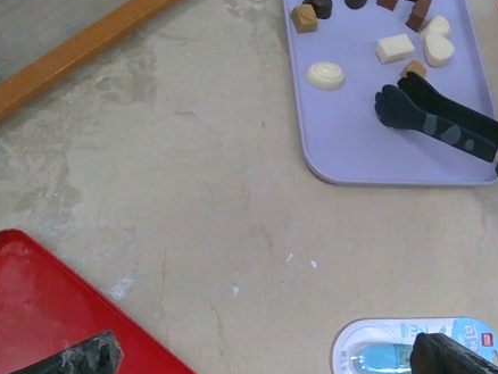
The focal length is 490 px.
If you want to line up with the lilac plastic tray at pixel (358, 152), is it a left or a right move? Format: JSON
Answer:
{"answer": "right"}
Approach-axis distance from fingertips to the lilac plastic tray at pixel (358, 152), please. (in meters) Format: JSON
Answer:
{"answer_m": 0.305}
